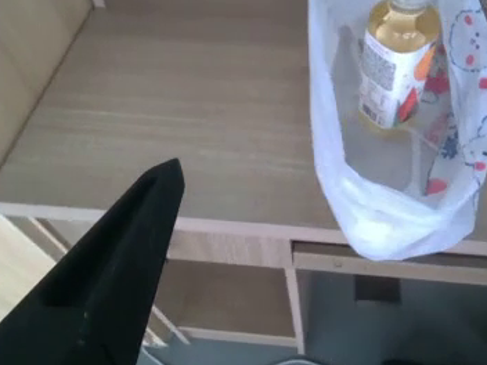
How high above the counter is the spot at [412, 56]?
Approx. 11.3 centimetres.
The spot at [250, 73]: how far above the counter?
Approx. 0.0 centimetres.
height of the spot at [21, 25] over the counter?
Approx. 6.7 centimetres.
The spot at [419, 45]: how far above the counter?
Approx. 12.1 centimetres.
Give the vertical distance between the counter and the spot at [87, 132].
Approx. 0.0 centimetres.
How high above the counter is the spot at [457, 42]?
Approx. 6.4 centimetres.
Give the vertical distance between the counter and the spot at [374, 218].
Approx. 6.5 centimetres.
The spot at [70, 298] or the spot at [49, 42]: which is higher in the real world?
The spot at [70, 298].
